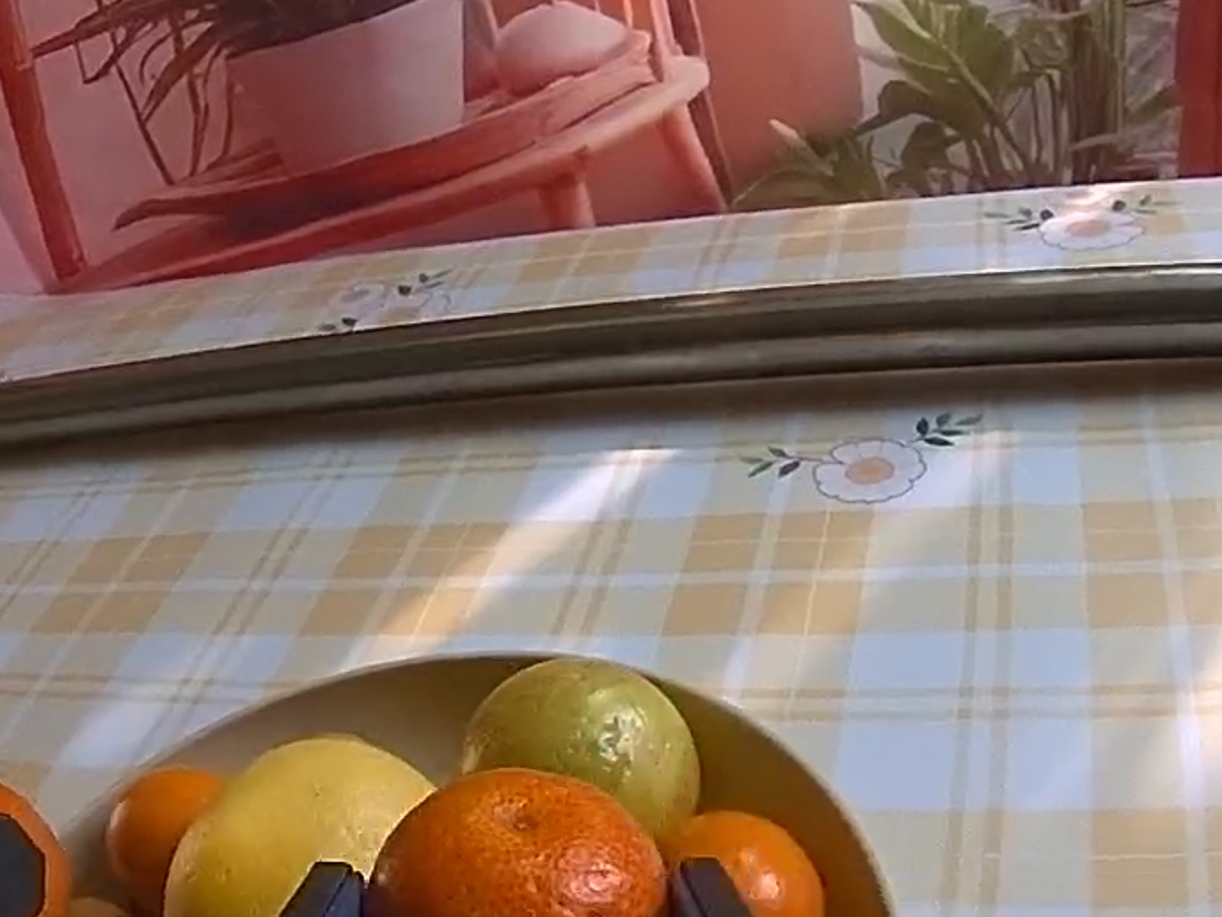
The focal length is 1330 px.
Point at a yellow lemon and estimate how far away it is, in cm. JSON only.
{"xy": [306, 804], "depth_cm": 23.1}
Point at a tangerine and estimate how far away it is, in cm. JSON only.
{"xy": [512, 916], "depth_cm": 12.5}
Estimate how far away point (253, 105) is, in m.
0.73
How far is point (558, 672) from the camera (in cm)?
25.6
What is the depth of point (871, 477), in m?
0.36
